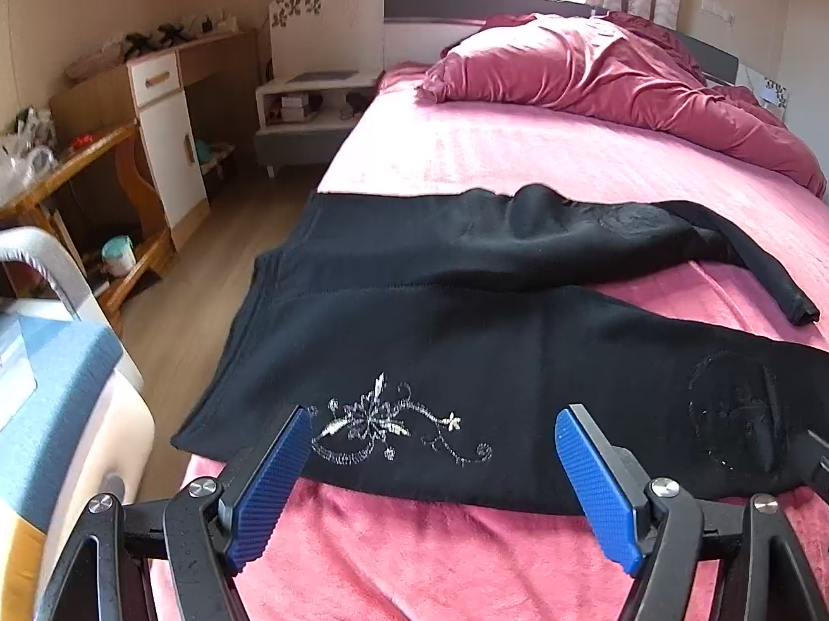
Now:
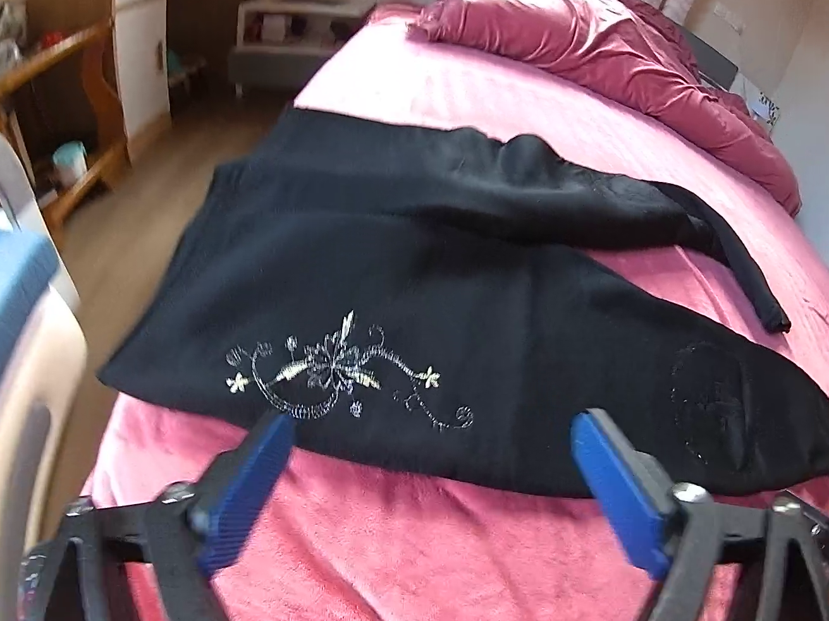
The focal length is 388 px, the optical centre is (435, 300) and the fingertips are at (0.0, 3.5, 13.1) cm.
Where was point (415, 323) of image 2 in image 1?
[437, 376]
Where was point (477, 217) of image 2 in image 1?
[485, 276]
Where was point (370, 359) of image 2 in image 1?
[399, 411]
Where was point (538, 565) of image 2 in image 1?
[560, 577]
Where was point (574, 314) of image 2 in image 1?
[585, 348]
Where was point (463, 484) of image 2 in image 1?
[487, 509]
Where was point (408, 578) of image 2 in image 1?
[438, 592]
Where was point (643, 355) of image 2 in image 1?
[657, 376]
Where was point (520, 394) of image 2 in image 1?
[535, 427]
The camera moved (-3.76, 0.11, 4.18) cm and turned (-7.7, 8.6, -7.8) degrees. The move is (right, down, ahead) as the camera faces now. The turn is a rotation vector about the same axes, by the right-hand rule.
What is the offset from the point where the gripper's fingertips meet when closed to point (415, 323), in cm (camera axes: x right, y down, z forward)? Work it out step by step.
Match in image 1: (437, 376)
Lens distortion: small
Corrected for the turn = (437, 376) rotated by (7.7, -8.6, 7.8) degrees = (372, 319)
Disparity in x = 372 - 415 = -43 px
Pixels from centre = 372 - 435 = -63 px
Depth = (focal length × move right - pixels from centre × move ahead) / disparity = (388 × (-3.76) - (-63) × 4.18) / (-43) = (-1458.88 - (-263.34)) / (-43) = -1195.54 / (-43) = 27.8 cm
Right of the camera = (x - centre x) × depth / focal length = (415 - 435) × 27.8 / 388 = -1.4 cm
Down from the camera = (y - centre y) × depth / focal length = (323 - 300) × 27.8 / 388 = 1.6 cm
Offset = (right, down, depth) - fingertips = (-1.4, 1.6, 27.8) - (0.0, 3.5, 13.1) = (-1.4, -1.9, 14.7) cm
If I closed now, would that point be between the fingertips? no
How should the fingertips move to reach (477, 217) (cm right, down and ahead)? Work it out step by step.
Match in image 1: (485, 276)
Lens distortion: small
Corrected for the turn = (485, 276) rotated by (7.7, -8.6, 7.8) degrees = (433, 227)
Disparity in x = 433 - 477 = -44 px
Pixels from centre = 433 - 435 = -2 px
Depth = (focal length × move right - pixels from centre × move ahead) / disparity = (388 × (-3.76) - (-2) × 4.18) / (-44) = (-1458.88 - (-8.36)) / (-44) = -1450.52 / (-44) = 33.0 cm
Right of the camera = (x - centre x) × depth / focal length = (477 - 435) × 33.0 / 388 = 3.6 cm
Down from the camera = (y - centre y) × depth / focal length = (217 - 300) × 33.0 / 388 = -7.1 cm
Offset = (right, down, depth) - fingertips = (3.6, -7.1, 33.0) - (0.0, 3.5, 13.1) = (3.6, -10.6, 19.9) cm
If I closed now, would that point be between the fingertips? no
